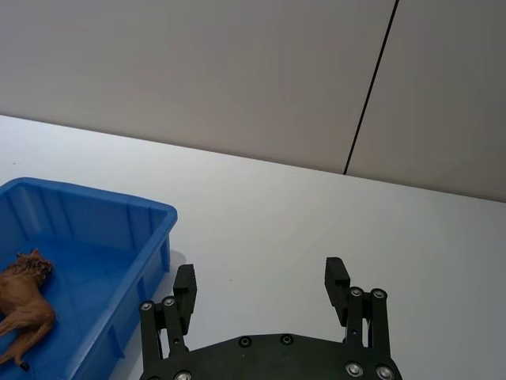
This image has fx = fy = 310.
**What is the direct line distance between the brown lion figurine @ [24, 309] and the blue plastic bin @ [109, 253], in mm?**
95

